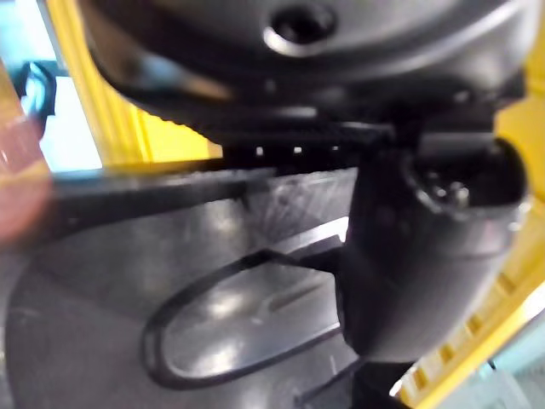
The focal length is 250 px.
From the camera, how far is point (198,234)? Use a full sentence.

From the viewpoint of this photo, point (198,234) is 7.6 centimetres away.

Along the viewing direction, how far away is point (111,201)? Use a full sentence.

Judging by eye, point (111,201) is 6.2 centimetres from the camera.

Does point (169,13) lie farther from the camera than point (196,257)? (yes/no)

no

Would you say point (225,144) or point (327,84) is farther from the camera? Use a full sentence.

Between point (225,144) and point (327,84), the object deeper in the scene is point (225,144).

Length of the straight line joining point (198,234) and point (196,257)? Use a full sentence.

Taking depth into account, point (198,234) and point (196,257) are 0.8 centimetres apart.

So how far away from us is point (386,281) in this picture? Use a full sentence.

Point (386,281) appears at a camera distance of 6.6 centimetres.

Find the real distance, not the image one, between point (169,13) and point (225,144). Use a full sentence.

Going straight from point (169,13) to point (225,144) covers 3.8 centimetres.

